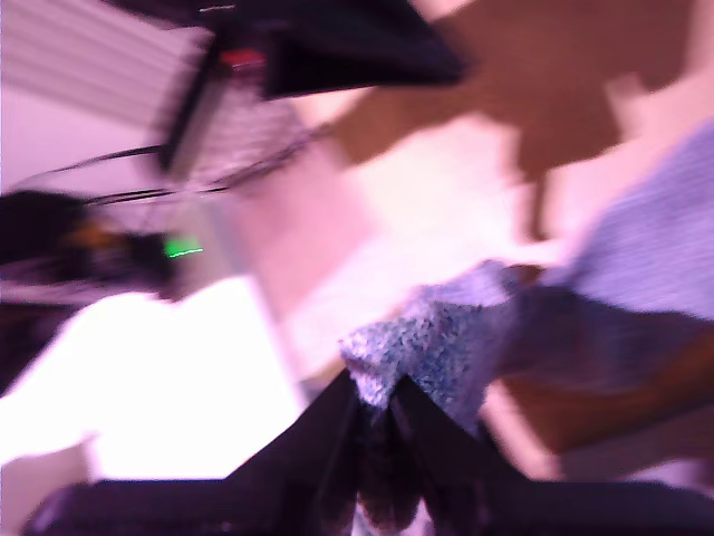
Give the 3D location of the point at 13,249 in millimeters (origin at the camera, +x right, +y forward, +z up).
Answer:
(-262, 379, 16)

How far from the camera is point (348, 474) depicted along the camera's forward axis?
101mm

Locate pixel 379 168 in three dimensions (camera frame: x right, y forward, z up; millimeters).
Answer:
(12, 389, 79)

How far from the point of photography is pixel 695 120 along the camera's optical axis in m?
0.274

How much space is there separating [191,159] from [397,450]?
125 mm

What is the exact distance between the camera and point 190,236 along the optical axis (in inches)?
20.13

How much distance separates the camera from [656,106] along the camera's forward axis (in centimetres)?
28.5

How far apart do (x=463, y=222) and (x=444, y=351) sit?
0.724ft

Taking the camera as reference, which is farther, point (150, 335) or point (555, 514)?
point (150, 335)

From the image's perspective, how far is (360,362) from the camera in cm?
10.8

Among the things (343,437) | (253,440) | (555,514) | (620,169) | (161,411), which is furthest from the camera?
(161,411)

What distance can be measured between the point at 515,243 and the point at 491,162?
0.191ft

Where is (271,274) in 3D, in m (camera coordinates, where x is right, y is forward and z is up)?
(-0.082, 0.445, -0.003)

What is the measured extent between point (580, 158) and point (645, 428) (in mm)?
158

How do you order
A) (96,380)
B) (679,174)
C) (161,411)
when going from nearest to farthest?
1. (679,174)
2. (161,411)
3. (96,380)

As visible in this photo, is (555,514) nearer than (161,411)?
Yes

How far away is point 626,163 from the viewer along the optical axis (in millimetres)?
292

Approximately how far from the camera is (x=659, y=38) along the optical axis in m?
0.286

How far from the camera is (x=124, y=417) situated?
551mm

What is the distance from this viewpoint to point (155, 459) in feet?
1.689

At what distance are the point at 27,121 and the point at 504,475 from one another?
2.000 feet

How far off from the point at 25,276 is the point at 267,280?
0.186 metres

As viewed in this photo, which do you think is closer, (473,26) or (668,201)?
(668,201)
